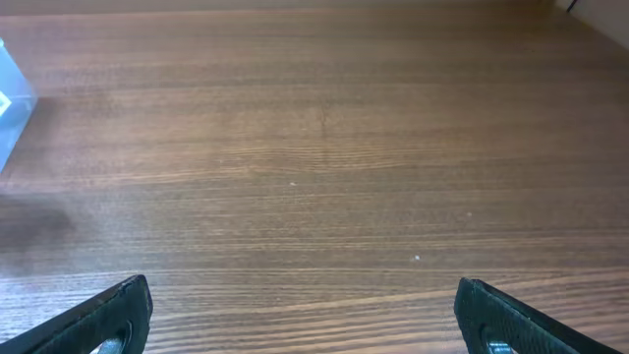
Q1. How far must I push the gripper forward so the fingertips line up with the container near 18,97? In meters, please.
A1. 0.267 m

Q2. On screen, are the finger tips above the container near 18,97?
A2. no

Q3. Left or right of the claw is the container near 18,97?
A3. left

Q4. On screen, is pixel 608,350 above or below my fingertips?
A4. below

